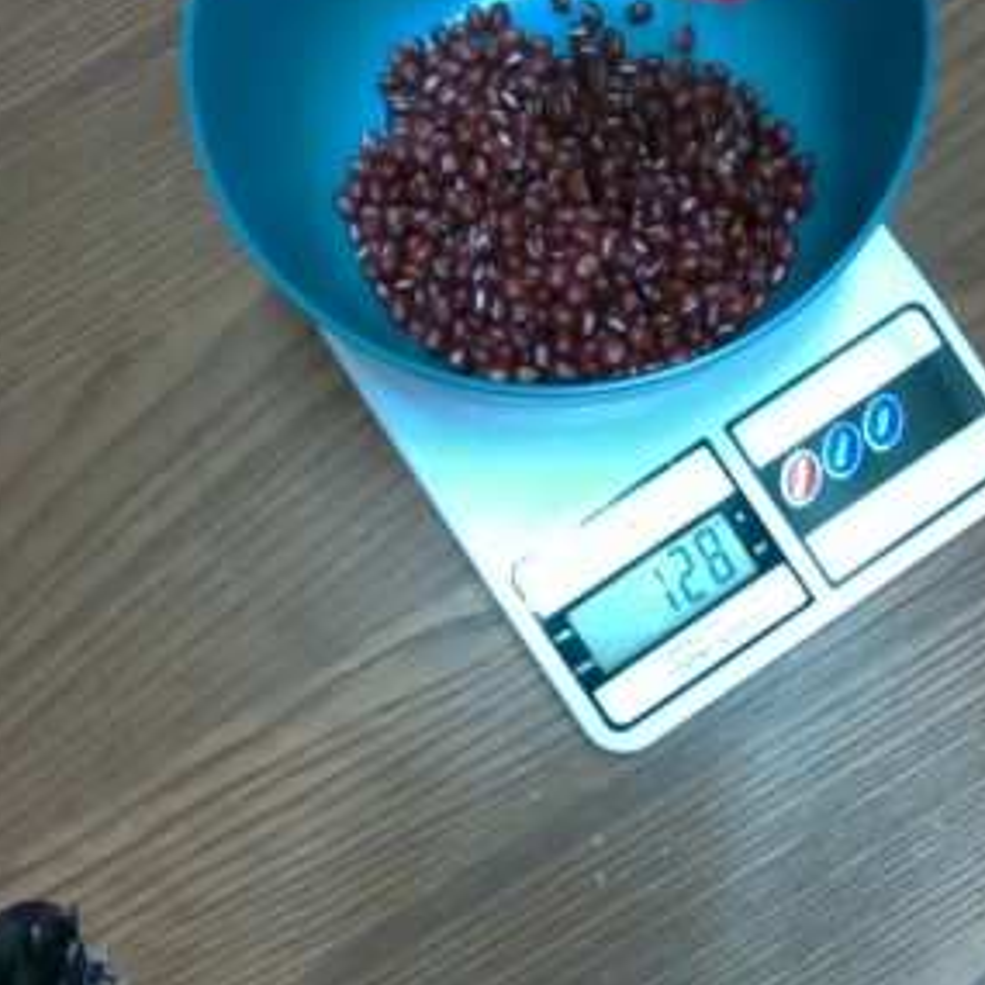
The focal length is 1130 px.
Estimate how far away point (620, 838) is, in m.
0.323
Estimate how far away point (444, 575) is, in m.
0.333
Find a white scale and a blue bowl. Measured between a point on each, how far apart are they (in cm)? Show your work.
White scale: at (686, 516), depth ~ 31.6 cm
Blue bowl: at (302, 12), depth ~ 28.2 cm
Difference across the image ~ 16.0 cm
Depth difference = 31.6 - 28.2 = 3.4 cm
Distance = sqrt(difference across the image**2 + depth difference**2) = sqrt(16.0**2 + 3.4**2) = 16.4 cm
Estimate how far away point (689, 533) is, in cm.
31.6
